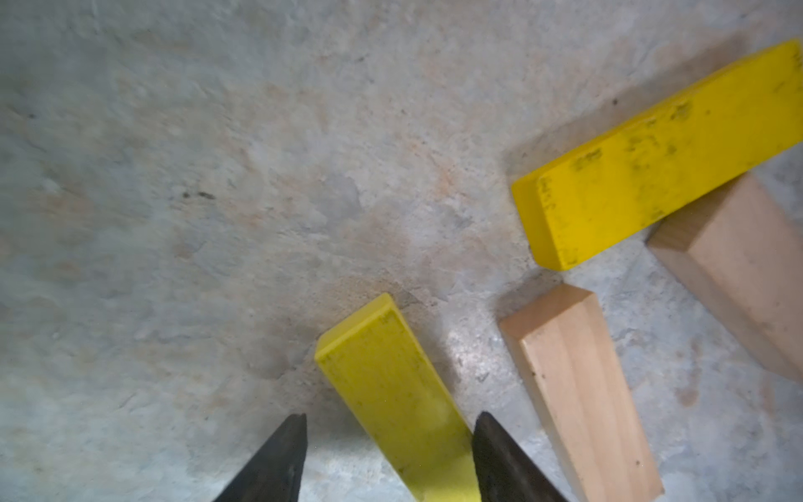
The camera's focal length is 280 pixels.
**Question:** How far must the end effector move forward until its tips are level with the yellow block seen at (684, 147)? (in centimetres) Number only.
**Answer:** 2.5

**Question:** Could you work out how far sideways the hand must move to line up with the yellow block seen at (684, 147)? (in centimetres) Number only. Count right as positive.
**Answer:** 8.6

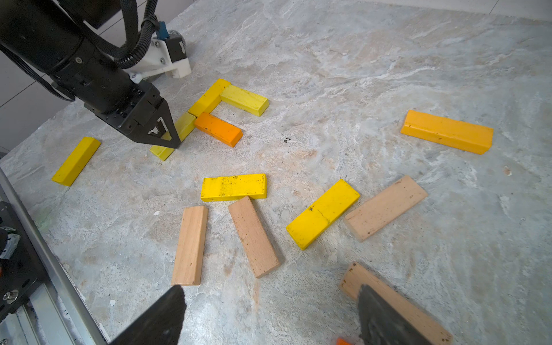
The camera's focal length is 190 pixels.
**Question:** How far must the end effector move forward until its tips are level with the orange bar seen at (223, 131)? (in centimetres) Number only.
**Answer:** 25.4

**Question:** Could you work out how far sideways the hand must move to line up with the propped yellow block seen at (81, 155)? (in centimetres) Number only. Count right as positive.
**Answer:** -34.1

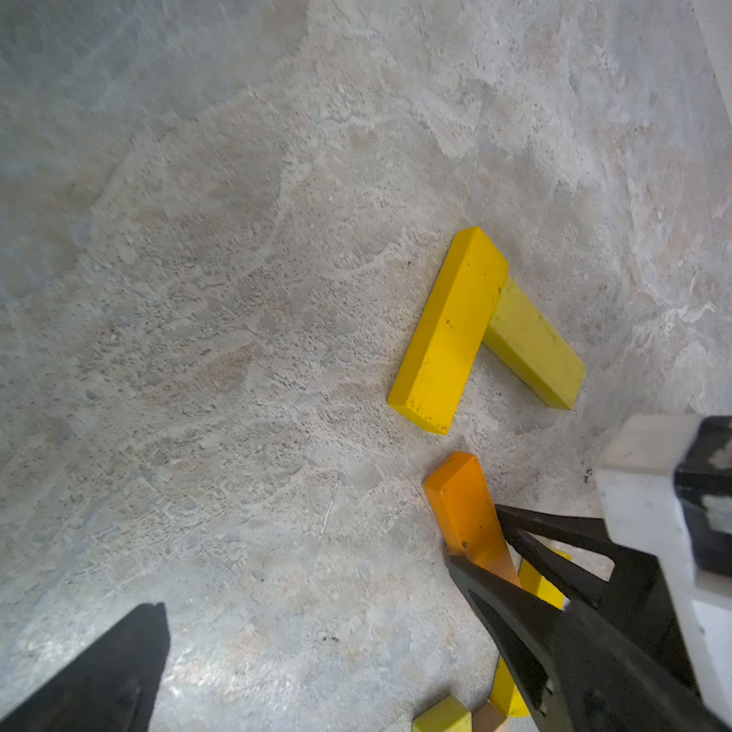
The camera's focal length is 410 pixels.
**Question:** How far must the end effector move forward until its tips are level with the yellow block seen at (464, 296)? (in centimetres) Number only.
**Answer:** 12.0

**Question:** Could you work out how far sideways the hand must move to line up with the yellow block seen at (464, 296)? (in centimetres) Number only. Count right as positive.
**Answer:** 4.7

